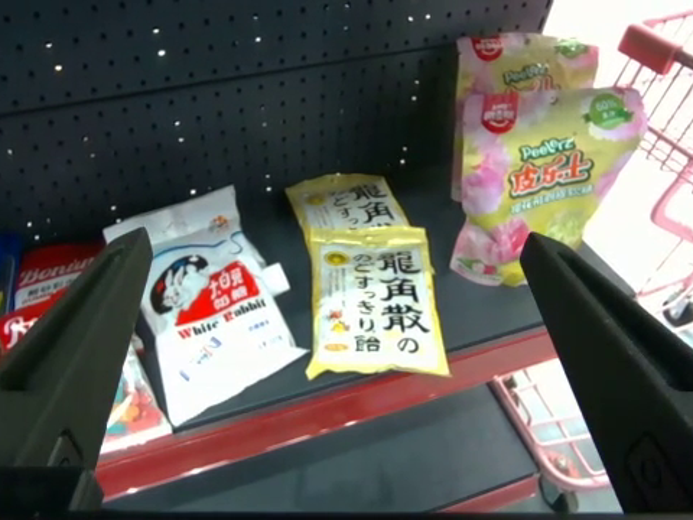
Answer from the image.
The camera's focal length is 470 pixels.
### How far away from the viewer does the pink-green bag at (537,161) sit? Use metres.
0.466m

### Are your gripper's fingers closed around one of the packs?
No, my fingers are spread open and aren't holding anything.

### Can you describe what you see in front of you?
I see packs of candy, including White Rabbit and yellow bags with Japanese writing, on a dark store shelf with a red front edge, with pink shopping carts off to the right and my gripper's dark fingers at the sides.

### Give me the range from the camera to the white bag at (204,309). Use metres.
0.444m

